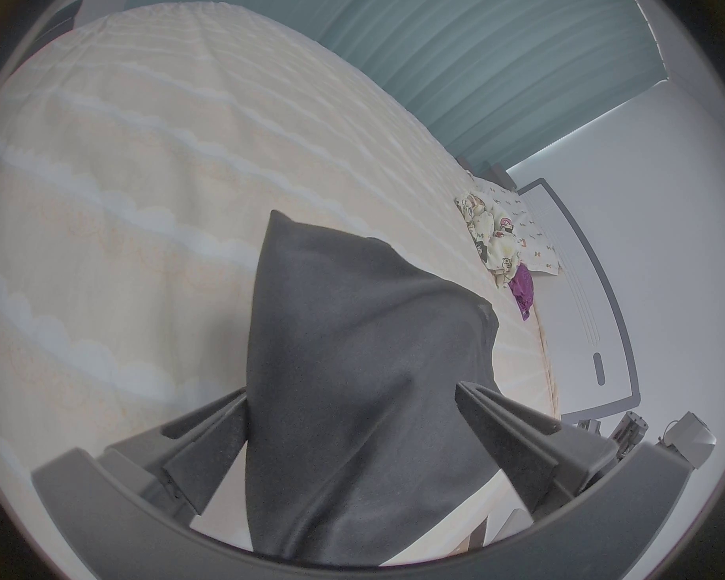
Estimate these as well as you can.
The spot at column 516, row 184 is less than 500 mm from camera, true?
=> no
The spot at column 222, row 229 is less than 70 mm from camera, true?
=> no
The spot at column 232, row 382 is less than 120 mm from camera, true?
=> yes
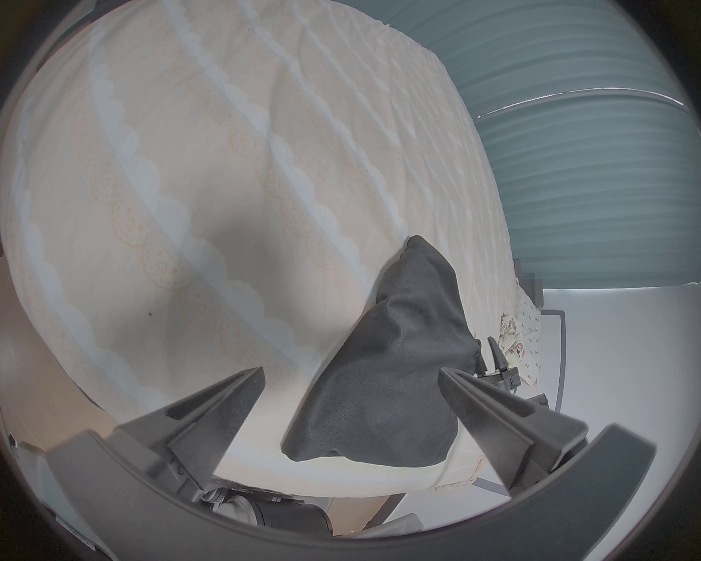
The spot at column 433, row 343 is less than 100 mm from camera, true?
=> no
The spot at column 425, row 329 is less than 100 mm from camera, true?
=> no
The spot at column 392, row 157 is less than 240 mm from camera, true?
=> yes
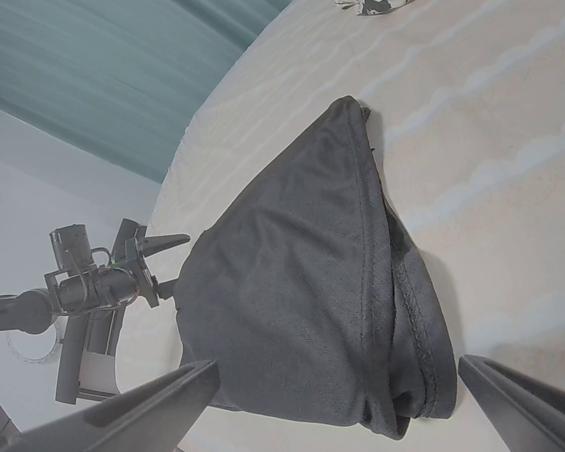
The spot at column 477, row 169 is less than 50 mm from camera, true?
=> no
The spot at column 147, row 213 is less than 1800 mm from camera, true?
=> no
The spot at column 333, row 237 is less than 100 mm from camera, true?
=> no
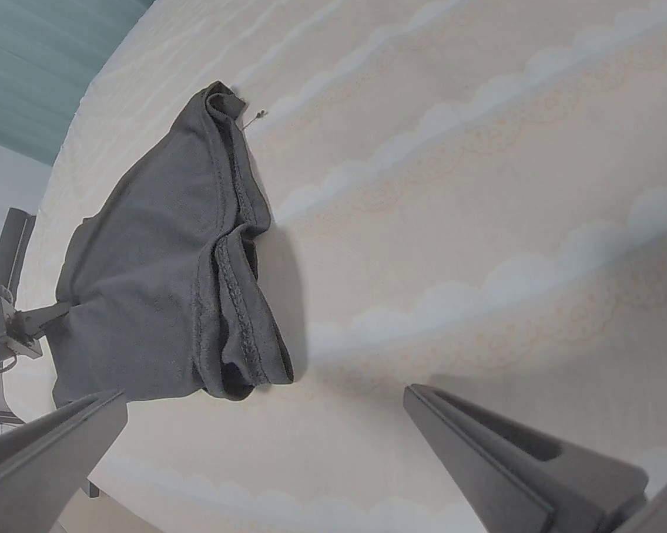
The spot at column 325, row 188 is less than 73 mm from camera, true?
=> no
The spot at column 24, row 398 is less than 800 mm from camera, true?
=> yes
The spot at column 533, row 228 is less than 200 mm from camera, true?
=> yes
